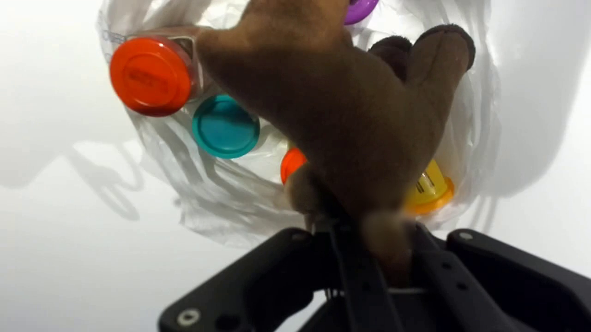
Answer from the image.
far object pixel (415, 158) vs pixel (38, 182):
pixel (38, 182)
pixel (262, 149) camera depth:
12.4 in
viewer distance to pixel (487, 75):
9.9 in
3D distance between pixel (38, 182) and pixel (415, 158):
14.3 in
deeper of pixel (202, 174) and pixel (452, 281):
pixel (202, 174)
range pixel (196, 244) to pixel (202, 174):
4.0 in
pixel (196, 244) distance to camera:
15.0 in
